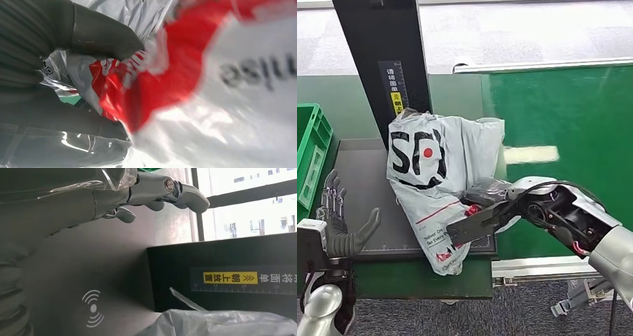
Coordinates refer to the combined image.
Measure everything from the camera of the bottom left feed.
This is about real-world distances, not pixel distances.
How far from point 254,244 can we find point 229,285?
3.15 inches

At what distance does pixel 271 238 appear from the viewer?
0.283m

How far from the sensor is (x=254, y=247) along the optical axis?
29.8 cm

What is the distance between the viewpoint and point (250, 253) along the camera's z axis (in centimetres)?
30.1

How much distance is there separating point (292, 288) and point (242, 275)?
71mm

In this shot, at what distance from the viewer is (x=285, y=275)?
27.5 cm

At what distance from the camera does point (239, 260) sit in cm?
31.1

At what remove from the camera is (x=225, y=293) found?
0.328 m

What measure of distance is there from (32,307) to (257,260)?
12.20 inches

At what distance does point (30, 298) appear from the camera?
0.653ft

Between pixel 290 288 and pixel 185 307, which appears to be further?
pixel 185 307

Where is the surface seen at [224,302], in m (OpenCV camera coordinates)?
(0.135, 0.090, 0.331)

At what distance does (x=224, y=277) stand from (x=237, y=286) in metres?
0.026

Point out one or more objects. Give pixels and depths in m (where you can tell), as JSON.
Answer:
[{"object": "plate", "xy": [102, 276]}, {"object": "black post", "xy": [246, 276], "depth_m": 0.307}]

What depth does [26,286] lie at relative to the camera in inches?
7.74

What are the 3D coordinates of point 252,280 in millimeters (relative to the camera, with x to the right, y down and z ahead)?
(169, 46, 302)
